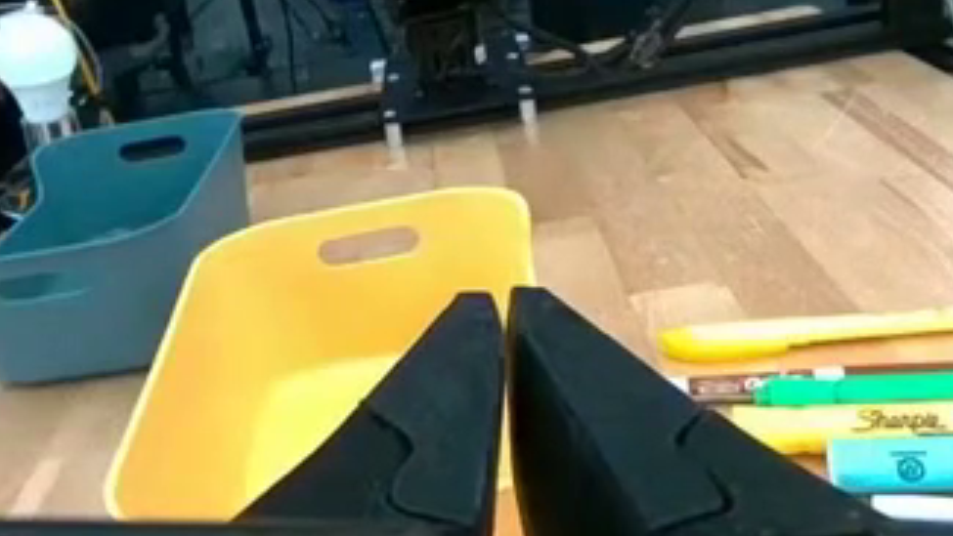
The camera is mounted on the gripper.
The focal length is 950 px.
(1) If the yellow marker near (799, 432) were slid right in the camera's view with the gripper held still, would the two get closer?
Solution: no
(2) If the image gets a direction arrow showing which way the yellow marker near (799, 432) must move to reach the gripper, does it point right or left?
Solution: left
